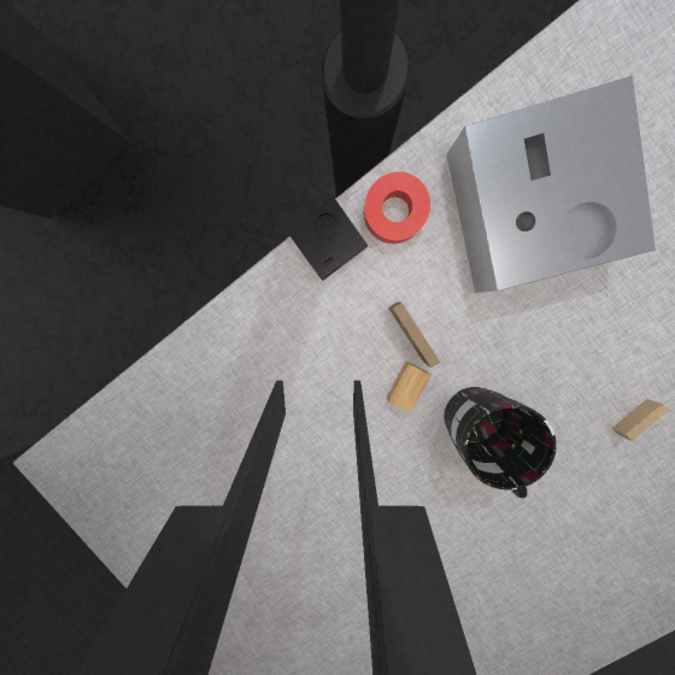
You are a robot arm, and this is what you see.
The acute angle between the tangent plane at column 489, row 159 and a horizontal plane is 0 degrees.
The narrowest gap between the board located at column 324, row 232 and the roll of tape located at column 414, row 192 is 1.3 centimetres.
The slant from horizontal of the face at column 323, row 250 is 0 degrees.
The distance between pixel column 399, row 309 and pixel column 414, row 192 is 12.4 centimetres.
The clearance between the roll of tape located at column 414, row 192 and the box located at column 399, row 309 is 6.6 centimetres.
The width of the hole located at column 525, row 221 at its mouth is 1.8 centimetres.
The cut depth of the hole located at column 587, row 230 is 0.7 centimetres.
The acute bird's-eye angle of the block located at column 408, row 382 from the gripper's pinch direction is 64 degrees.
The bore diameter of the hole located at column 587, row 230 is 5.2 centimetres.
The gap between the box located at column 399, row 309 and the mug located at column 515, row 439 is 5.0 centimetres.
